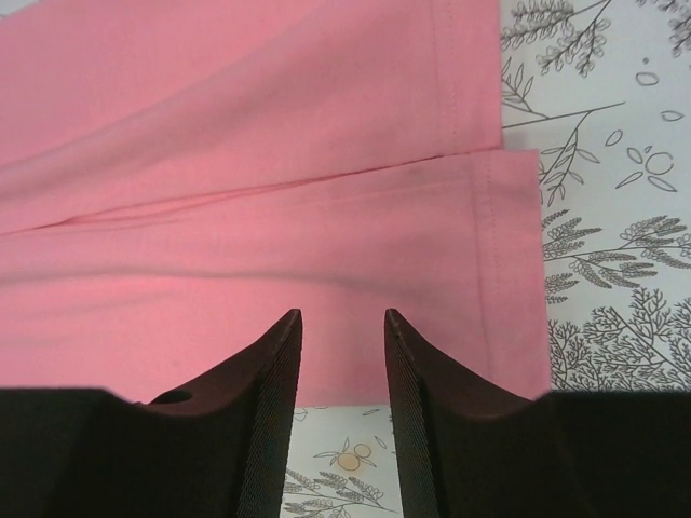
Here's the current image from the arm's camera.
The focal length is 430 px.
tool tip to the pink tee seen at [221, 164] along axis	3.0in
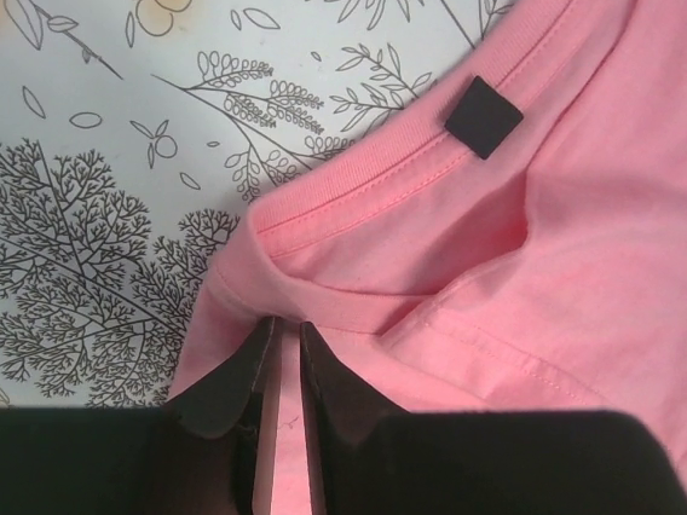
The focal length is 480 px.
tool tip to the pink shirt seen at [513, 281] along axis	0.8in
